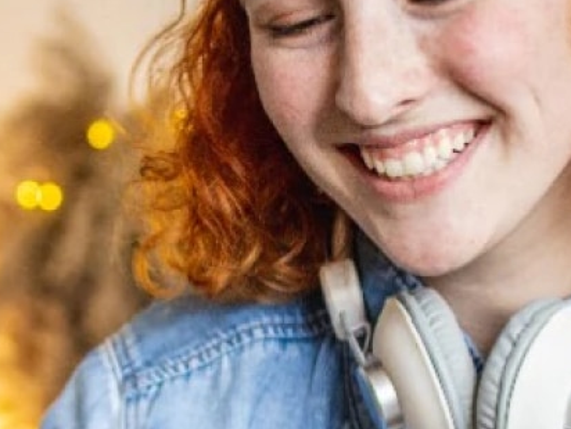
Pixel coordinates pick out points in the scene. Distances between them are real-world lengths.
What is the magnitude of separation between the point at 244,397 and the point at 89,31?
134cm

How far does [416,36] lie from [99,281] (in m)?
1.23

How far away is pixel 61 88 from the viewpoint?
2.21 m

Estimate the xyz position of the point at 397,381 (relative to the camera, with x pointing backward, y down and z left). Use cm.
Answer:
(-93, 9, -6)

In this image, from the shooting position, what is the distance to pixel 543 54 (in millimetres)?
911

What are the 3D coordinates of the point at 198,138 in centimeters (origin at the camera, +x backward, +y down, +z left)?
(-110, -5, 6)

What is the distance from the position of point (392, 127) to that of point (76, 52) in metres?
1.39

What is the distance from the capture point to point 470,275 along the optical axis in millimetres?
985

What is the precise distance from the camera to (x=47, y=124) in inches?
85.6

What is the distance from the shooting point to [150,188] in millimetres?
1173

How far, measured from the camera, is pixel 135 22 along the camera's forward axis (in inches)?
89.7

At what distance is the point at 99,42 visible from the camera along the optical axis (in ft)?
7.54

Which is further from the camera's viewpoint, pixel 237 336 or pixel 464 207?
pixel 237 336

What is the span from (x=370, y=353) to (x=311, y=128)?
144 millimetres

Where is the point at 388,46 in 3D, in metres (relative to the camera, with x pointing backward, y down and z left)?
(-0.89, -0.09, -0.05)

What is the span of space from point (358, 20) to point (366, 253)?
0.69ft

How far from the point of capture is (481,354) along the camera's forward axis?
3.24 feet

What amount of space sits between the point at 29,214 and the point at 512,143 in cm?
134

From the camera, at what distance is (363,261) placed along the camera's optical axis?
1061 mm
